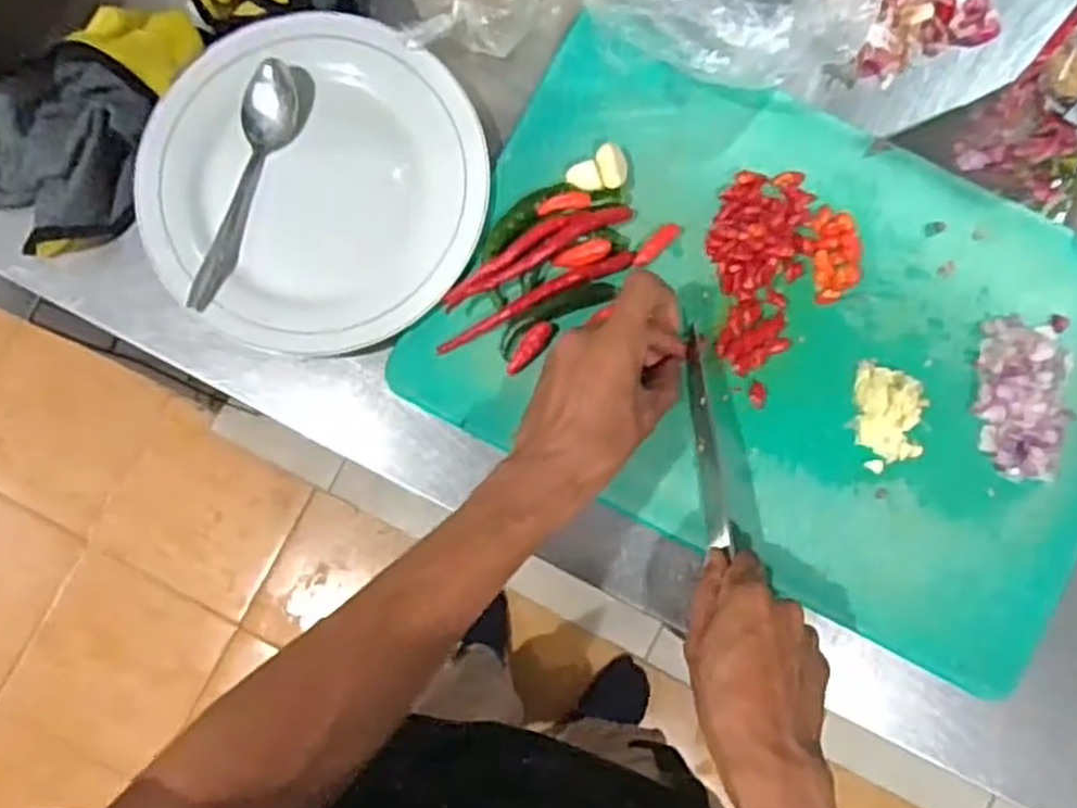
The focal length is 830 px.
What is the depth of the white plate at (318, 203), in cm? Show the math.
Opposite edges: (133, 185), (491, 185)
True size ~ 23.3 cm
Apparent size = 491 - 133 = 358 px
Distance = focal length * true size / apparent size = 830 * 23.3 / 358 = 54.0 cm
